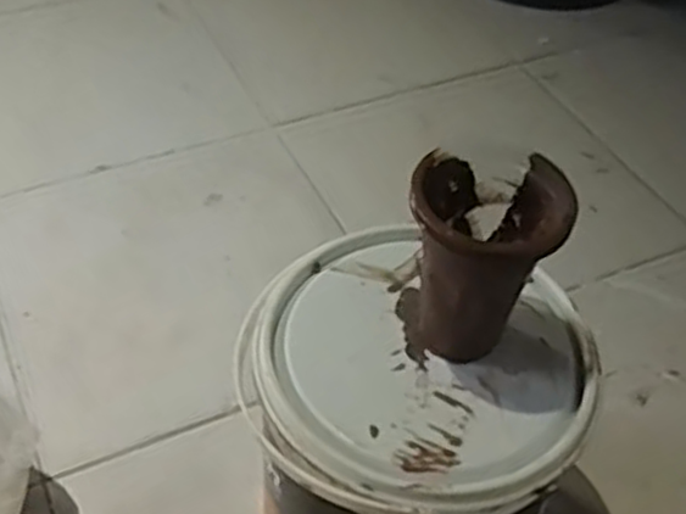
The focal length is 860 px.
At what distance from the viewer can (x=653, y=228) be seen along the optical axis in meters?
0.822

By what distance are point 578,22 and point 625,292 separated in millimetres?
457

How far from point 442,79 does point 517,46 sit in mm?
116

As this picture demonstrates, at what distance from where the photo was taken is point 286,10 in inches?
41.51

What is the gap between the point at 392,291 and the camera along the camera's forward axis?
48.5 centimetres

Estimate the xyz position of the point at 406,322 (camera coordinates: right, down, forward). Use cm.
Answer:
(3.5, 3.6, 47.2)

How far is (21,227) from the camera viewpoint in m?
0.790

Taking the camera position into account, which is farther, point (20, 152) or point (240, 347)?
point (20, 152)

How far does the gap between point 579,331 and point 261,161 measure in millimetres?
450

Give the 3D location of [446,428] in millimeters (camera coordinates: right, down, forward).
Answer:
(51, 84, 425)

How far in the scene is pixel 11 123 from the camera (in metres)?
0.911

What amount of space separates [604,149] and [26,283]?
583 millimetres

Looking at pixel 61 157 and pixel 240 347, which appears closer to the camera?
pixel 240 347

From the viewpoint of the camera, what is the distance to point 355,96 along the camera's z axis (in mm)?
935

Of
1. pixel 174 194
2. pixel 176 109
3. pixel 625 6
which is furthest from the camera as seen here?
pixel 625 6

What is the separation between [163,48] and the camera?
0.987 m

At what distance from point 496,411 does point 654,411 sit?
292 mm

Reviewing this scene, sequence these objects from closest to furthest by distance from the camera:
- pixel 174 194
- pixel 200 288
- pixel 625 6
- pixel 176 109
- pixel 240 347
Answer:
pixel 240 347, pixel 200 288, pixel 174 194, pixel 176 109, pixel 625 6

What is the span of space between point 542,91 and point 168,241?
0.454 meters

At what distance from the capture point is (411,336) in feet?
1.530

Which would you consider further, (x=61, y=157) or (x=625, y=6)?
(x=625, y=6)

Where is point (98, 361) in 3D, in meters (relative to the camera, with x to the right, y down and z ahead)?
(-0.192, 0.082, 0.669)

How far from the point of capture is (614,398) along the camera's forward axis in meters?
0.683
